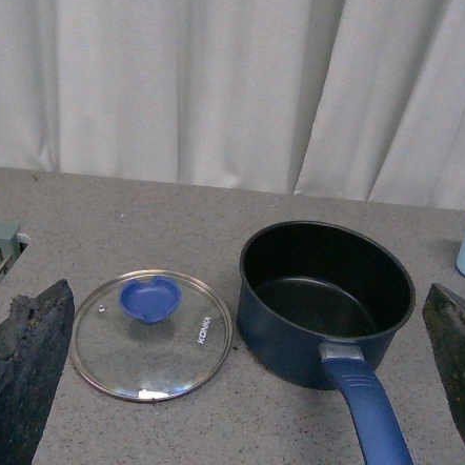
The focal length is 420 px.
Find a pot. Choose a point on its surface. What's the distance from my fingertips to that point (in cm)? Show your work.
Where the fingertips would meet: pixel (249, 295), depth ≈ 10.2 cm
Pot: pixel (327, 297), depth ≈ 50.3 cm
Forward = object depth - fingertip depth = 50.3 - 10.2 = 40.1 cm
Right of the fingertips ≈ 13.5 cm
Down from the fingertips ≈ 7.5 cm
Distance = √(forward² + right² + down²) = √(40.1² + 13.5² + 7.5²) = 43.0 cm
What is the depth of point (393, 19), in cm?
56.6
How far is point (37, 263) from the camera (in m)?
0.536
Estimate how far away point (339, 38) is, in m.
0.560
